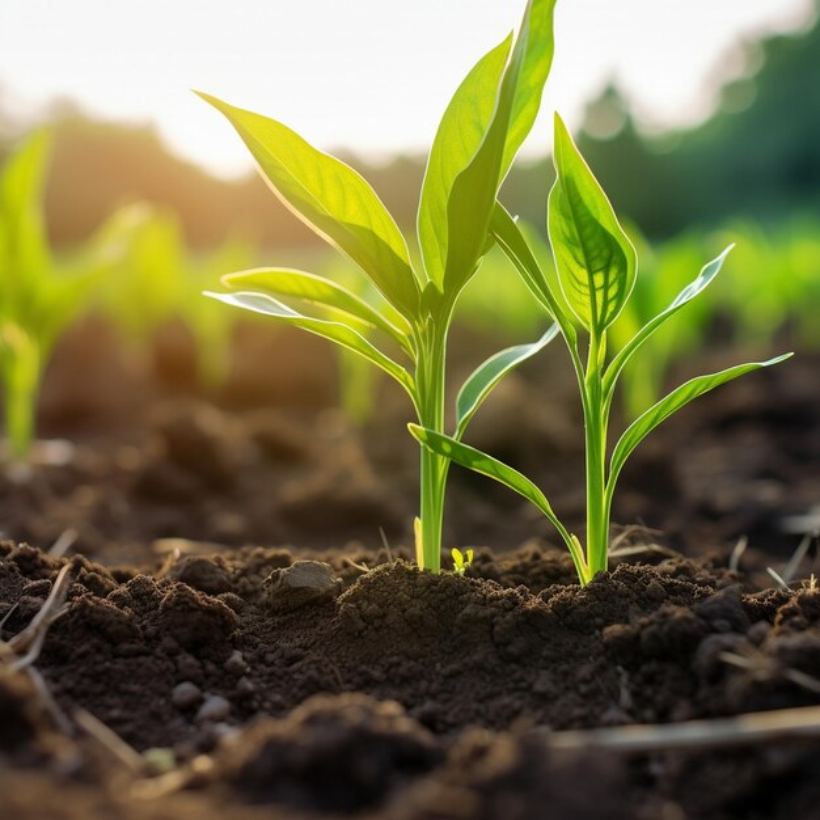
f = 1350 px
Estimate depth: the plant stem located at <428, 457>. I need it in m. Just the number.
0.479
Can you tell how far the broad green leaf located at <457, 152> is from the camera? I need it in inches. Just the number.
18.2
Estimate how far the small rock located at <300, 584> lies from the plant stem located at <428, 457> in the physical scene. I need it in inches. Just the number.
2.5
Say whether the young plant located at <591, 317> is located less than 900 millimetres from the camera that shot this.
Yes.
